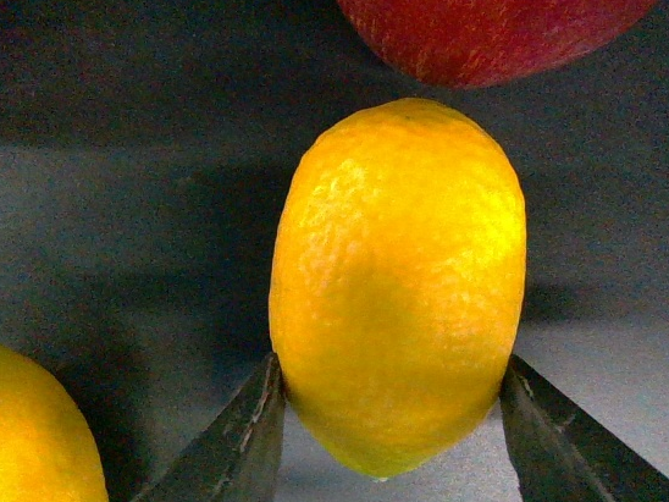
1. Under 6 centimetres from the camera, the spot at [1, 103]?
Nope
2. Determine the distance from the spot at [175, 82] to the spot at [126, 476].
10.1 centimetres
3. Quick one: the spot at [145, 66] or the spot at [454, 370], which is farther out from the camera?
The spot at [145, 66]
4. From where this photo was taken, how far away is the spot at [175, 82]?
12.0 centimetres
5. Quick one: depth of the spot at [126, 476]?
12.5 centimetres
